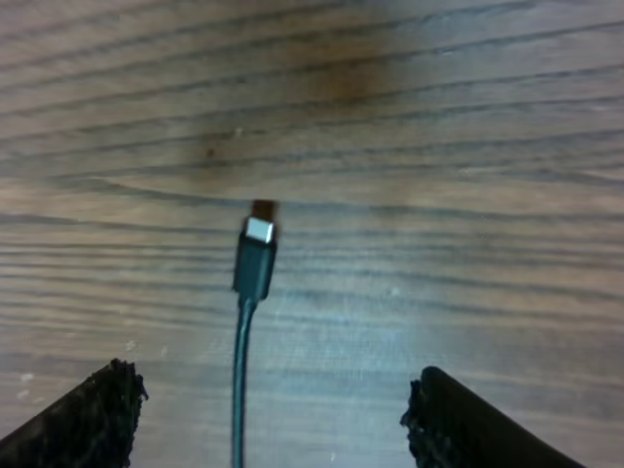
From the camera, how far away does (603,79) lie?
0.108m

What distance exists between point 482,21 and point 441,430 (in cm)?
9.4

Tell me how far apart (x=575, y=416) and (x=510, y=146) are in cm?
10.2

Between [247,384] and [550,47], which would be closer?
[550,47]

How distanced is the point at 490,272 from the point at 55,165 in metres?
0.138

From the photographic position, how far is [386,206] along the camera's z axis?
12.5 cm

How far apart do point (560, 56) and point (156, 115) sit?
4.18 inches

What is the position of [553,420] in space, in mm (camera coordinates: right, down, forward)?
(84, 66, 154)

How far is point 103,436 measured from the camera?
74mm

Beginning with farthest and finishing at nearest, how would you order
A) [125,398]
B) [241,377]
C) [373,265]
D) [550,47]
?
[241,377] → [373,265] → [550,47] → [125,398]

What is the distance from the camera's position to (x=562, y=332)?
0.138 m

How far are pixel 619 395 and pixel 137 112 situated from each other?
0.588 ft

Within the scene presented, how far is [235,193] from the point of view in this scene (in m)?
0.126

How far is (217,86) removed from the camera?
4.47 inches

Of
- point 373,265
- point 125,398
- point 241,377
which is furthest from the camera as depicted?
point 241,377

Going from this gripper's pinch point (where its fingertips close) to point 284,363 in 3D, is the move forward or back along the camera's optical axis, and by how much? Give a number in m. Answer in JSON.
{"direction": "forward", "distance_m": 0.056}

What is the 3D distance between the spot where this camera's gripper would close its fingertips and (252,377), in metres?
0.065

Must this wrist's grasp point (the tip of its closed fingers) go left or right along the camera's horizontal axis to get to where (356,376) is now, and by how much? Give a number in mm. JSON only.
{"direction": "right", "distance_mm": 23}

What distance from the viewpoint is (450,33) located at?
0.106 metres

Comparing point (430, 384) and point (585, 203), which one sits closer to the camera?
point (430, 384)

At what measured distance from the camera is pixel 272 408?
0.161 meters

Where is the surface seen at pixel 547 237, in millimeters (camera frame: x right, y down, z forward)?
(68, 1, 126)

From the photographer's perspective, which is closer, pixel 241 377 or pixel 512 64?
pixel 512 64

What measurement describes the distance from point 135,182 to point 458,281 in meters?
0.104

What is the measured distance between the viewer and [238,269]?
133 millimetres

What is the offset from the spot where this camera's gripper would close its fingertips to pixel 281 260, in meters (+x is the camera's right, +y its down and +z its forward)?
(-0.003, -0.026, 0.040)

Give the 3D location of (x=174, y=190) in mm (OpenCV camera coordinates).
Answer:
(-42, -13, 127)
